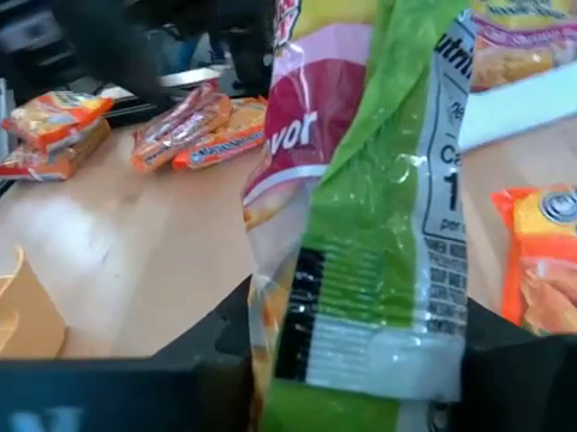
Give me the range from the camera to the green-pink Maruchan packet at x=366, y=180. Use meters. Roughly is fine. -> I'd say 0.06 m.
Depth check: is the surface at x=243, y=305 in front of the surface at x=279, y=358 from the camera's point of view? (Y/N) -> N
which is deeper the surface at x=239, y=95 or the surface at x=343, y=195 -> My answer is the surface at x=239, y=95.
What's nearer the camera in this picture, the surface at x=54, y=310 or the surface at x=557, y=125? -> Should be the surface at x=54, y=310.
At what distance from the camera does the surface at x=162, y=192 appear in meters? Roughly is fine. -> 0.44 m, roughly.
